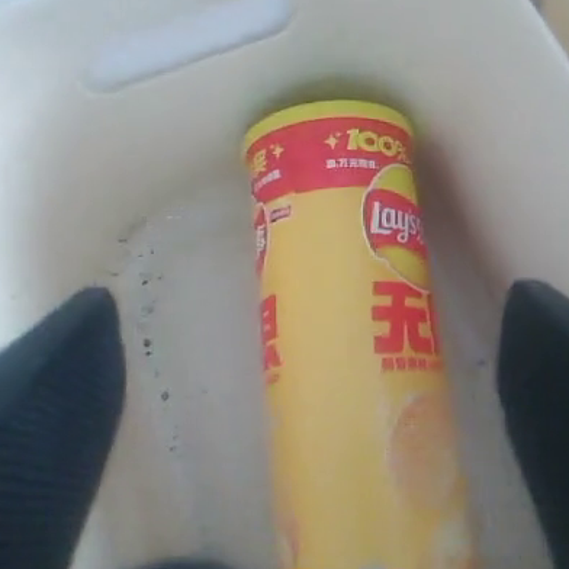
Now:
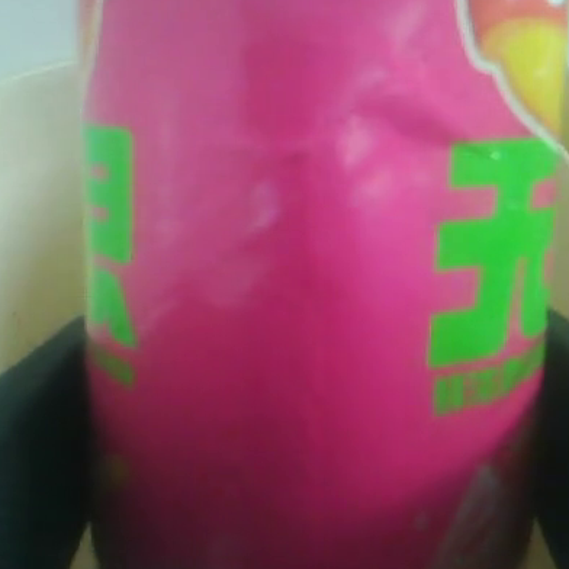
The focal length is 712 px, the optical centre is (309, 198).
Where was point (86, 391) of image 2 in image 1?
on the gripper
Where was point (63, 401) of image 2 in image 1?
on the gripper
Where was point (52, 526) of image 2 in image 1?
on the gripper
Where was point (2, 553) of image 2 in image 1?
on the gripper
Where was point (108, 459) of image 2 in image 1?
on the gripper
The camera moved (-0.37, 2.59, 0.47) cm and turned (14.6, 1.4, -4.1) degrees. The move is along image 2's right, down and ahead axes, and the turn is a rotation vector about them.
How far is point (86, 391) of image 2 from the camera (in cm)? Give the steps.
Match in image 1: it moves with the camera, so can't triangulate
Depth ~ 10.3 cm
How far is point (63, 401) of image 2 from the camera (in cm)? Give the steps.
Match in image 1: it moves with the camera, so can't triangulate
Depth ~ 9.7 cm
